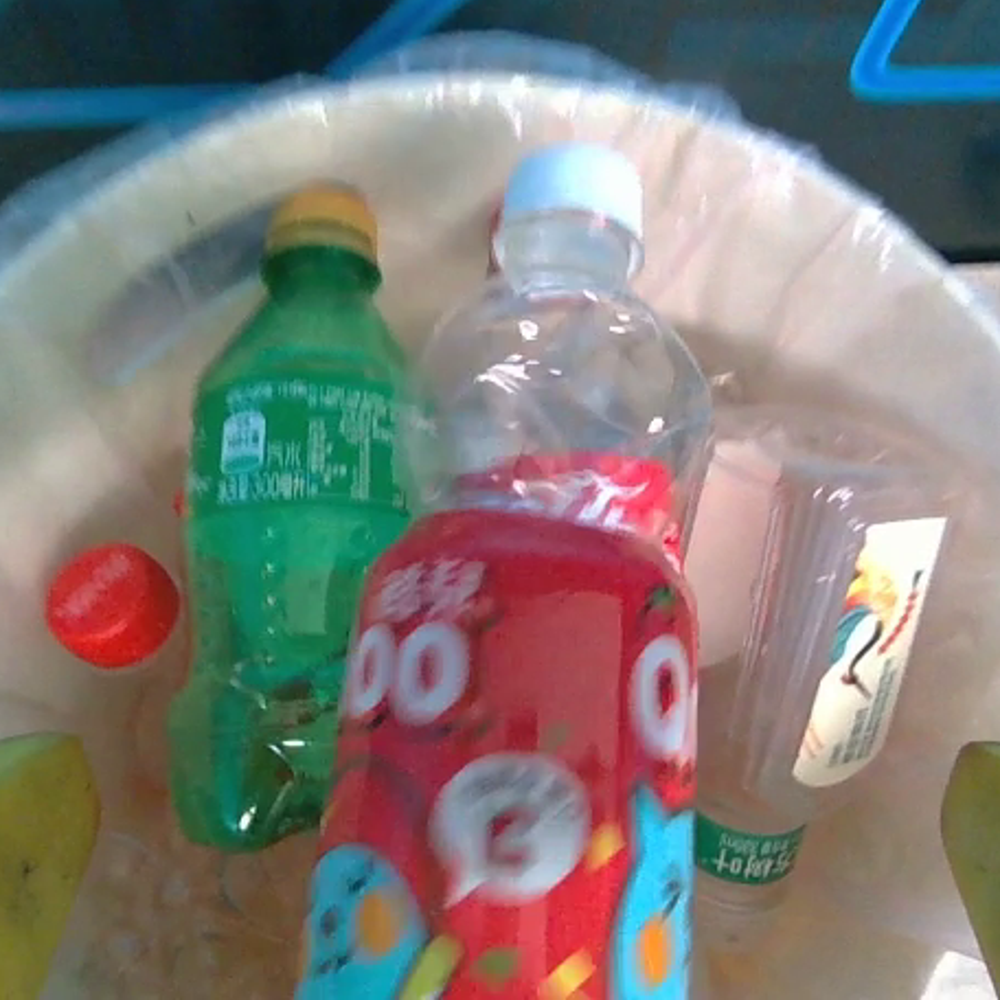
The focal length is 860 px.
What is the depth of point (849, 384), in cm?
23.2
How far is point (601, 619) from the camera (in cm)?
11.0
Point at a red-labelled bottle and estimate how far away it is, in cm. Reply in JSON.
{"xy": [507, 834], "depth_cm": 9.7}
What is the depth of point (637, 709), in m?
0.11
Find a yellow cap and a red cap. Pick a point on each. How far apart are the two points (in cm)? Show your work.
Yellow cap: pixel (325, 211), depth ≈ 21.4 cm
Red cap: pixel (112, 604), depth ≈ 21.4 cm
Difference across the image ≈ 11.2 cm
Depth difference = 21.4 - 21.4 = 0.0 cm
Straight-line distance = sqrt(difference across the image^2 + depth difference^2) = sqrt(11.2^2 + 0.0^2) = 11.2 cm
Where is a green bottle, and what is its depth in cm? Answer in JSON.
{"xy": [297, 501], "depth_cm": 17.3}
